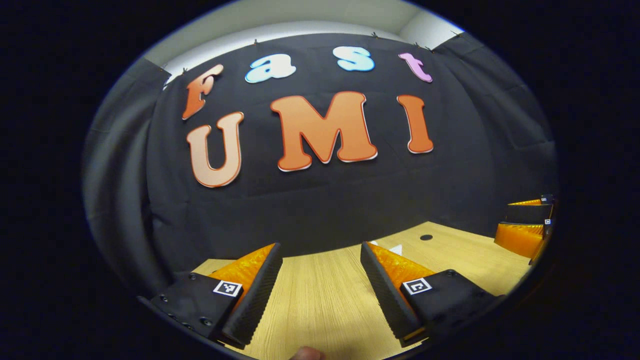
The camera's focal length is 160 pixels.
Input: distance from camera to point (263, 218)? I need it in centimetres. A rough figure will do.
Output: 52 cm from the camera.
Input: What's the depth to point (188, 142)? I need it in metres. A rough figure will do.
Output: 0.45 m, roughly.
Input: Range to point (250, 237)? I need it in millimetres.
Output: Close to 528 mm.
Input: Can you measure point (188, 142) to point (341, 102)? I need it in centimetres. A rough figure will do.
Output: Roughly 62 cm.
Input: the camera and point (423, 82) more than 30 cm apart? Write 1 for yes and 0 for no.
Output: 1
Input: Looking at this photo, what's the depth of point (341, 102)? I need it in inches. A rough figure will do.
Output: Roughly 20 in from the viewpoint.
